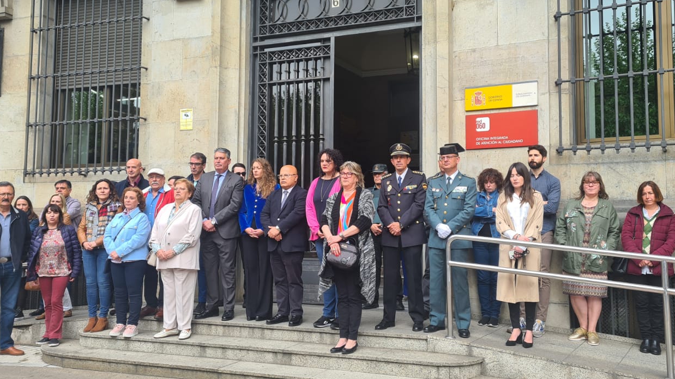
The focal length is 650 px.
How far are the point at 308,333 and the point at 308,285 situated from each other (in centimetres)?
201

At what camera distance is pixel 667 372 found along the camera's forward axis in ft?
16.2

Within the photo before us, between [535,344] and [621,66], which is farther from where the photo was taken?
[621,66]

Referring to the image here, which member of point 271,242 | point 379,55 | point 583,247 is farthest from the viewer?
point 379,55

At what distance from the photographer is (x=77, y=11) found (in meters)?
10.1

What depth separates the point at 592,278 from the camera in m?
5.49

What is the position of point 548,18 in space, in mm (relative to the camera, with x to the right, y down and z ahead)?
(2426, -1973, 7310)

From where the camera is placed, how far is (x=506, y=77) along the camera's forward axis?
294 inches

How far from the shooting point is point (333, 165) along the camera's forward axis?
6.75 metres

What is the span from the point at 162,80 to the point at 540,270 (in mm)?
5957

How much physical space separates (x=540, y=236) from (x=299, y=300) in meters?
2.53

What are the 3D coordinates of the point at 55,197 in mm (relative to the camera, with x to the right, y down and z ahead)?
(-3488, 95, 8141)

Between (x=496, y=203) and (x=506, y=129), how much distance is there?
1260 millimetres

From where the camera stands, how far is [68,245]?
7584 millimetres

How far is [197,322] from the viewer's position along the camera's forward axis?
7.13 meters

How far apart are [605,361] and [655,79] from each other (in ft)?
11.0

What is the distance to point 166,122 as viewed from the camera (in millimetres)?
9312

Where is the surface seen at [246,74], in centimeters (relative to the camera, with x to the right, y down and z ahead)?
(-129, -163, 917)

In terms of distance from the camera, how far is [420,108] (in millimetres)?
7898

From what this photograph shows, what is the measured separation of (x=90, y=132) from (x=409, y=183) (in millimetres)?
5720

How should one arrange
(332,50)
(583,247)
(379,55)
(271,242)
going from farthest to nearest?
(379,55) > (332,50) > (271,242) > (583,247)

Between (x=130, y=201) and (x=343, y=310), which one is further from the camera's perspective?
(x=130, y=201)

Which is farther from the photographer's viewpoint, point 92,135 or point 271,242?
point 92,135
